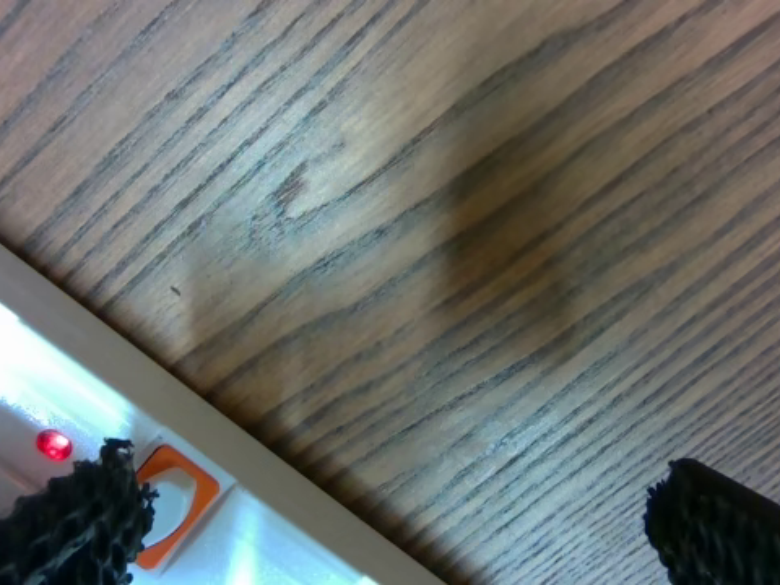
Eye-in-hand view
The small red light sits 6.8 cm from the gripper's fingertips.
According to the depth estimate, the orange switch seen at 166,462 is 10.6 cm from the camera.
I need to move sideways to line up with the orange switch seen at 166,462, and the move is 4.9 cm to the left.
